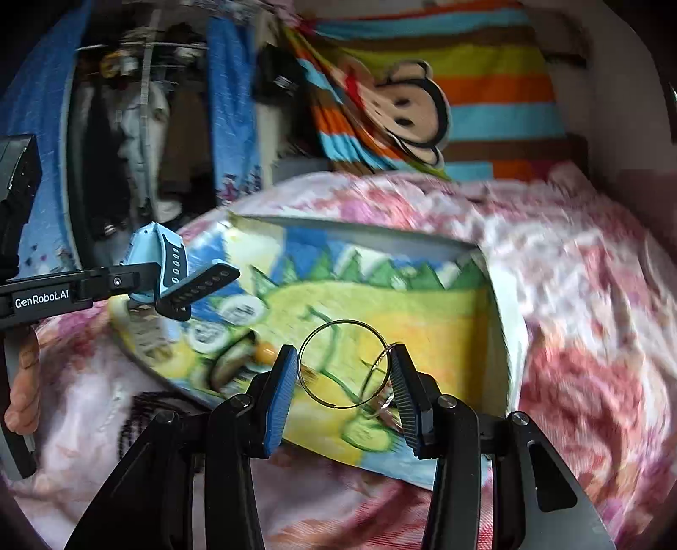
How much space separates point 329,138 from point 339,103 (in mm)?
264

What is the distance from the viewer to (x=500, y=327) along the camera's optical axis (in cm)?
17.3

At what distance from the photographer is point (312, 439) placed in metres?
0.124

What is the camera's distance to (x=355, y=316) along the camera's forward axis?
238 millimetres

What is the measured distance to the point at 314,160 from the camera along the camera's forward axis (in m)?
1.199

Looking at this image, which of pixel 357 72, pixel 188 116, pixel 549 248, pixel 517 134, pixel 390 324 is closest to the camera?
pixel 390 324

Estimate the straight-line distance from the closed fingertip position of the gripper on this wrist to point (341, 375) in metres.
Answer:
0.065

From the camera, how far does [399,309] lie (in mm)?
239

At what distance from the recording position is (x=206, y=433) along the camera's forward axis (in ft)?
0.194

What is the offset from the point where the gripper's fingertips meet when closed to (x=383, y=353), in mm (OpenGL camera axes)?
(33, -17, -72)

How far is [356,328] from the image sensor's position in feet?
0.737

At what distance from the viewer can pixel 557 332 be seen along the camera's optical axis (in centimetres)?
19.5

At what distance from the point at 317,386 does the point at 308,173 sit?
1261 millimetres

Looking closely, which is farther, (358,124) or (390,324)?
(358,124)

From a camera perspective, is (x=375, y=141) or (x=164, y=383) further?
(x=375, y=141)

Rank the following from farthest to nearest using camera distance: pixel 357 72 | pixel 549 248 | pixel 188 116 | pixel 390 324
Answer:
pixel 357 72
pixel 188 116
pixel 549 248
pixel 390 324

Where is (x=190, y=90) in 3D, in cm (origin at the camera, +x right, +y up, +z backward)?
(-62.7, 81.6, -71.8)

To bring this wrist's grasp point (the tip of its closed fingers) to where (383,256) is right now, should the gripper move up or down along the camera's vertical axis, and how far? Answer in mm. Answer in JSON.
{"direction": "up", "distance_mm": 71}

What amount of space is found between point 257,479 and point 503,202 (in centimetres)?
111.0

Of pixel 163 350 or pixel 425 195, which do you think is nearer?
pixel 163 350

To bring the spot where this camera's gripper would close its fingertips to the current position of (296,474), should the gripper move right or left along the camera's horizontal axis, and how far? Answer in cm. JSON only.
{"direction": "left", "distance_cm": 2.9}

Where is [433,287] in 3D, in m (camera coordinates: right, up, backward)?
(0.094, -0.002, -0.252)

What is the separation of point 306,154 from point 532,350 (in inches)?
53.34

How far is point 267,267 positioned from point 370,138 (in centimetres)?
119.2

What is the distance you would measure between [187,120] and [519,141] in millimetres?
1656

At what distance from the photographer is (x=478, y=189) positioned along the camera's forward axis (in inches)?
40.09

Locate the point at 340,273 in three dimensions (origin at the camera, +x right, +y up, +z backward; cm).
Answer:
(0.1, 1.4, -29.0)
